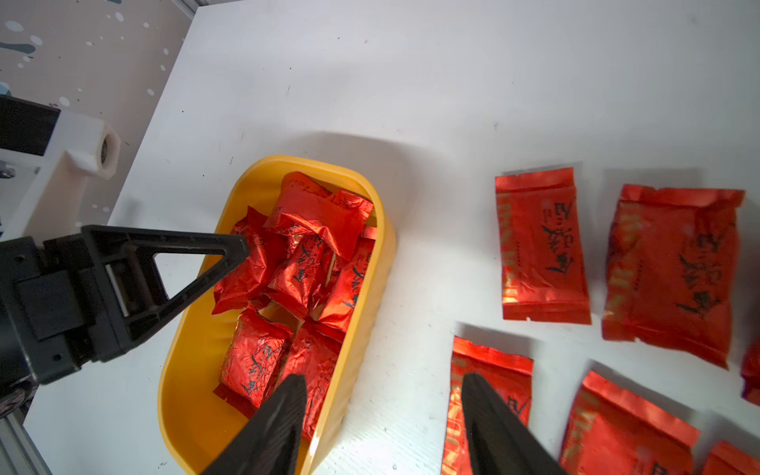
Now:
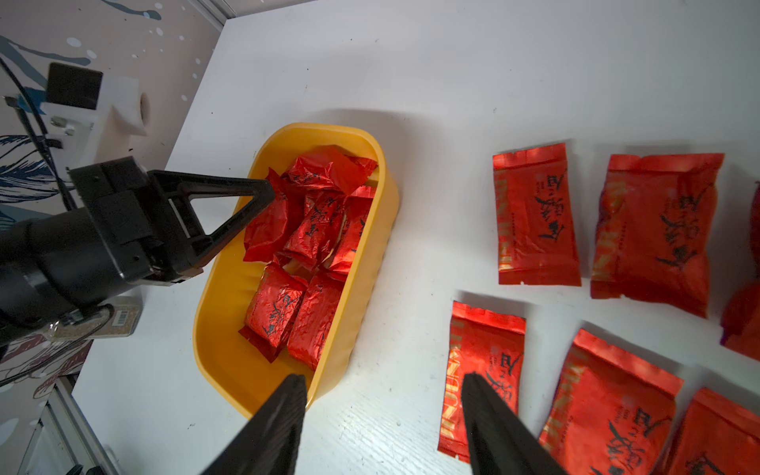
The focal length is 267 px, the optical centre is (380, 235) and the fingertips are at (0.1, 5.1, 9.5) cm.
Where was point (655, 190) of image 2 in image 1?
[672, 227]
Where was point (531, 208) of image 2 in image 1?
[537, 238]
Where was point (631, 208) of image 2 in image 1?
[647, 245]
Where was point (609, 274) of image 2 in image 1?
[623, 316]
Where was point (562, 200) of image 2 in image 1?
[571, 231]
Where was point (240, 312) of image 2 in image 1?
[214, 367]
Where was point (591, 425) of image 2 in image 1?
out of view
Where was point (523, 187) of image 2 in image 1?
[528, 213]
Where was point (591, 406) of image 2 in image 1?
[604, 457]
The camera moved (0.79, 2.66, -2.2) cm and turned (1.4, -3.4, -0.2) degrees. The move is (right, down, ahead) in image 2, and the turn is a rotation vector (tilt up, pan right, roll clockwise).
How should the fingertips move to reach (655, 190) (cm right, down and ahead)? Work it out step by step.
In image 1: (672, 227)
Lens distortion: small
Corrected for the turn = (672, 227) rotated by (-1.4, 3.4, 0.2) degrees = (709, 234)
Shift in x = 709 − 655 = 54 px
Pixels from centre = 709 − 380 = 329 px
Depth = (focal length × move right − pixels from centre × move ahead) / shift = (267 × 0.79 − 329 × (-2.2)) / 54 = (210.93 − (-723.8)) / 54 = 934.73 / 54 = 17.3 cm
Right of the camera ≈ 17.9 cm
Down from the camera ≈ -2.7 cm
Offset = (right, down, depth) − fingertips = (17.9, -2.7, 17.3) − (0.1, 5.1, 9.5) = (17.8, -7.8, 7.8) cm
Between the fingers? no
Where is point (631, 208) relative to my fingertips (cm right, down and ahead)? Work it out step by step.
In image 1: (647, 245)
Lens distortion: small
Corrected for the turn = (647, 245) rotated by (-1.4, 3.4, 0.2) degrees = (681, 253)
Shift in x = 681 − 631 = 50 px
Pixels from centre = 681 − 380 = 301 px
Depth = (focal length × move right − pixels from centre × move ahead) / shift = (267 × 0.79 − 301 × (-2.2)) / 50 = (210.93 − (-662.2)) / 50 = 873.13 / 50 = 17.5 cm
Right of the camera ≈ 16.5 cm
Down from the camera ≈ -1.6 cm
Offset = (right, down, depth) − fingertips = (16.5, -1.6, 17.5) − (0.1, 5.1, 9.5) = (16.4, -6.7, 8.0) cm
Between the fingers? no
